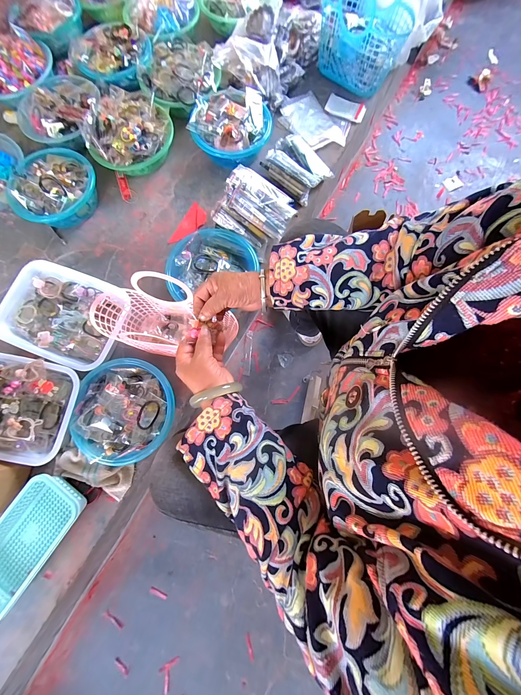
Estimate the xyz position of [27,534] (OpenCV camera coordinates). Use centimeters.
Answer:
(-51.1, 40.9, 57.2)

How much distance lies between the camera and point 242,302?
1.255ft

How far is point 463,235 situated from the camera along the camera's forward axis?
24.1cm

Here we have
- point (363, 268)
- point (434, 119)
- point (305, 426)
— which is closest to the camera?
point (363, 268)

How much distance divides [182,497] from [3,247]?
0.901 m

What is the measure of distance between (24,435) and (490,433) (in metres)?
0.751

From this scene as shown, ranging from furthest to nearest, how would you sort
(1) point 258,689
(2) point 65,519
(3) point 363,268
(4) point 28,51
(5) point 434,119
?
1. (5) point 434,119
2. (4) point 28,51
3. (1) point 258,689
4. (2) point 65,519
5. (3) point 363,268

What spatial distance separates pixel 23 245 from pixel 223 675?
4.180 ft

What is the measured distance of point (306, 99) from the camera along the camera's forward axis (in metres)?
0.848

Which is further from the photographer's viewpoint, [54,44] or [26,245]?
[54,44]

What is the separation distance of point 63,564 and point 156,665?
0.392 m

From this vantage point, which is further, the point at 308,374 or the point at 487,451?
the point at 308,374

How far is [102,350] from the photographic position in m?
0.612

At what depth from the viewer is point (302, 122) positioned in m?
0.828

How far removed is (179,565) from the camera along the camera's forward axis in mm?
729

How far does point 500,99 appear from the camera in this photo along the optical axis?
111.2cm

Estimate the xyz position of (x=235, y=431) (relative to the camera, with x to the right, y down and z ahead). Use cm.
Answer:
(-3.0, 10.2, 31.6)

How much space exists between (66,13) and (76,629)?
6.051 ft

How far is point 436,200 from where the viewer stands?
0.988m

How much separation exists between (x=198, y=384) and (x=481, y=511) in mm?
296

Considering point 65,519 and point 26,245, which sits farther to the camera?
point 26,245

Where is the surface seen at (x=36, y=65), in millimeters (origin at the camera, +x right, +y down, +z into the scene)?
(-684, -859, 796)

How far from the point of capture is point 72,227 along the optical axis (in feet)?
2.426
